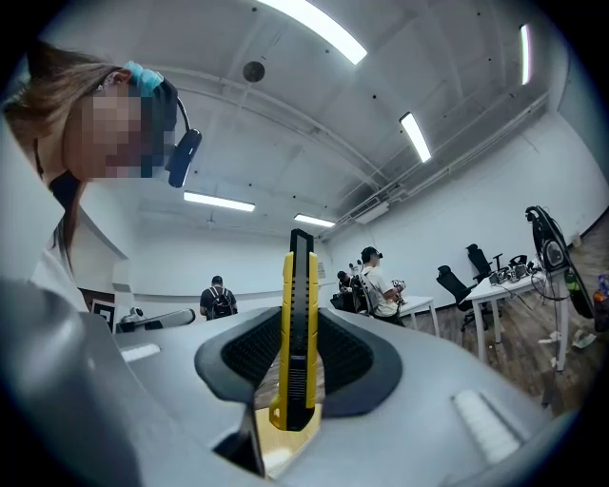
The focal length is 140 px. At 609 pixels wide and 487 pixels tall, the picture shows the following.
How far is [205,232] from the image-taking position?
294.9 cm

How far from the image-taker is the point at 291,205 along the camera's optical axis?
3378mm

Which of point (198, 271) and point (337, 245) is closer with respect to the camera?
point (198, 271)

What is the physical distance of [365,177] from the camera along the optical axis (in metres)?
2.764

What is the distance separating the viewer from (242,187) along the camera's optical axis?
2.589m

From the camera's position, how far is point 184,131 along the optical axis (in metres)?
1.382

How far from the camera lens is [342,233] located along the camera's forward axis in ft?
14.752

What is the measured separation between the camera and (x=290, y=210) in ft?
11.564

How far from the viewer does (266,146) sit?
2.005 m

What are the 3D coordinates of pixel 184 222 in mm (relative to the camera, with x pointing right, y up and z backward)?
(-2617, 372, -2677)

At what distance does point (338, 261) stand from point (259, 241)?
2541 mm

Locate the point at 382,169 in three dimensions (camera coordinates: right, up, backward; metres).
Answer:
(1.832, 1.571, -2.834)

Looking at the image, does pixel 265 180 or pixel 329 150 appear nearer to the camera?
pixel 329 150

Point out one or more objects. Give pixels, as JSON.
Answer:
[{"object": "knife", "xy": [300, 286]}]

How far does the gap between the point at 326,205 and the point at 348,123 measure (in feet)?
6.632

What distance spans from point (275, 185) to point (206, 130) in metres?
1.526

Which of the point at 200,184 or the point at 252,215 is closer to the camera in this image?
the point at 200,184

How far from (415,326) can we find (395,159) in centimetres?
329.1
